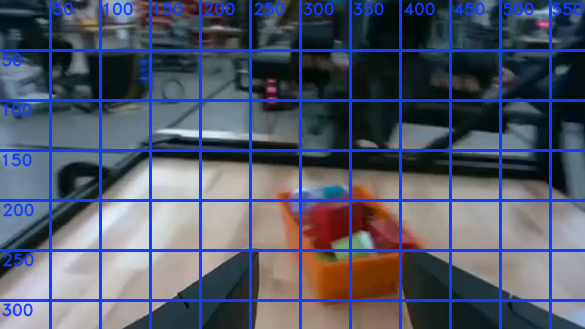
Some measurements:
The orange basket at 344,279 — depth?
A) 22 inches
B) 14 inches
B

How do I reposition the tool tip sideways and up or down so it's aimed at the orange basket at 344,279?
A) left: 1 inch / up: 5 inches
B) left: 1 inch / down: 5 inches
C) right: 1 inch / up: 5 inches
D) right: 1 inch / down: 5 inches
D

